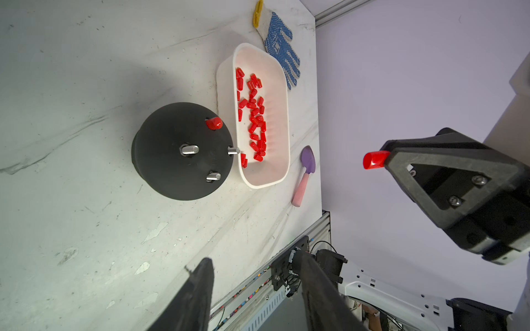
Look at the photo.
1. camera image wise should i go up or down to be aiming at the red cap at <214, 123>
up
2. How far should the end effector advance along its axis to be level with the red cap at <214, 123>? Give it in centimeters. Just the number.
13.7
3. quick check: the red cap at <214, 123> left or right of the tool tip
left
